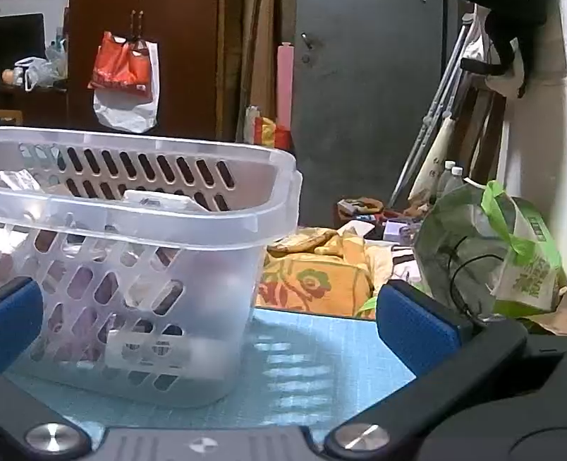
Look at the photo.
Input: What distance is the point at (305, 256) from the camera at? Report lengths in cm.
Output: Approximately 109 cm
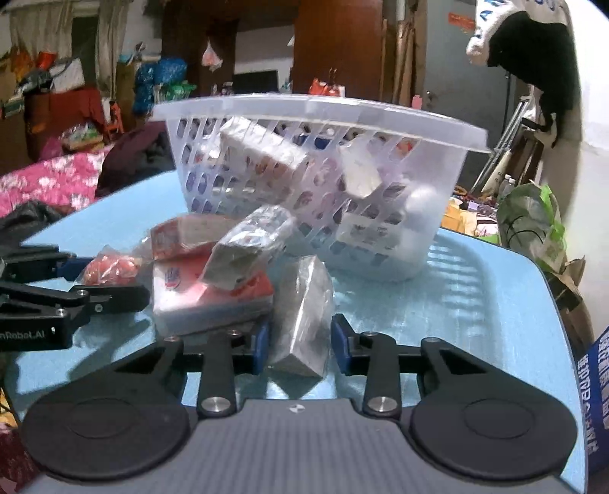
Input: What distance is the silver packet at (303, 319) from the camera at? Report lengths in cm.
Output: Approximately 13 cm
